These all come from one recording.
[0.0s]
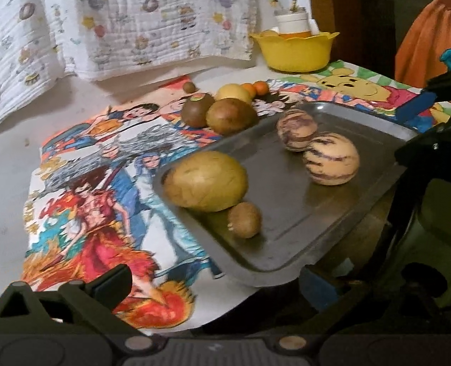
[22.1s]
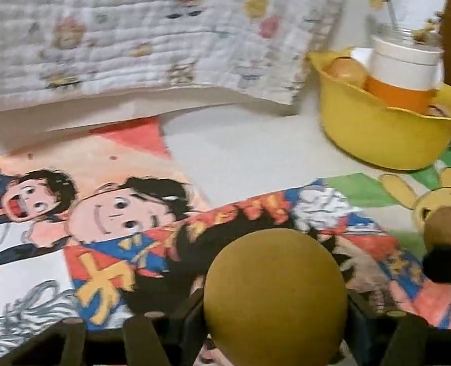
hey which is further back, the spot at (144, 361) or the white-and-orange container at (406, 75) Of the pair the spot at (144, 361) and the white-and-orange container at (406, 75), the one farther out is the white-and-orange container at (406, 75).
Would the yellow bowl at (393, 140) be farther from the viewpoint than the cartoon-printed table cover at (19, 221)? Yes
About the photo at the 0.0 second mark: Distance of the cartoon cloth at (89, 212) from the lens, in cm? The cartoon cloth at (89, 212) has a depth from the camera of 26.4 cm.
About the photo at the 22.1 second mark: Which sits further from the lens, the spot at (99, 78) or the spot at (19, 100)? When the spot at (19, 100) and the spot at (99, 78) are compared by camera distance, the farther is the spot at (99, 78).
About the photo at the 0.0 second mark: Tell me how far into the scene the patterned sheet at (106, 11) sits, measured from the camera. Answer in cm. The patterned sheet at (106, 11) appears at a camera distance of 40.2 cm.
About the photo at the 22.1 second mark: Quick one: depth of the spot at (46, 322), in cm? The spot at (46, 322) is at a depth of 22.8 cm.
